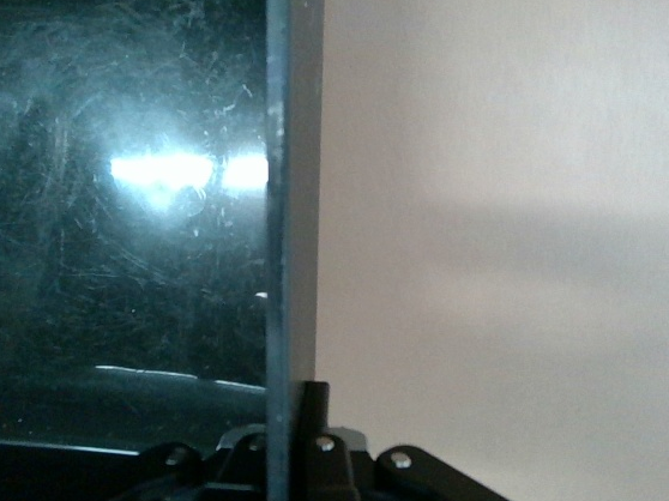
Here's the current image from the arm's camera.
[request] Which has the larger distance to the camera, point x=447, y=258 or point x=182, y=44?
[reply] Point x=447, y=258.
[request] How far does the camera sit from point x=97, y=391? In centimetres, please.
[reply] ~20.1 centimetres.
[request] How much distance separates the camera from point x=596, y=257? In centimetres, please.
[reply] ~21.9 centimetres.
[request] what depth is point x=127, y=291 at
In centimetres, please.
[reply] ~19.3 centimetres.
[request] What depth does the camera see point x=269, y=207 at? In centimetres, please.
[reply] ~9.1 centimetres.
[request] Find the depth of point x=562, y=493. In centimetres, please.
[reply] ~25.1 centimetres.
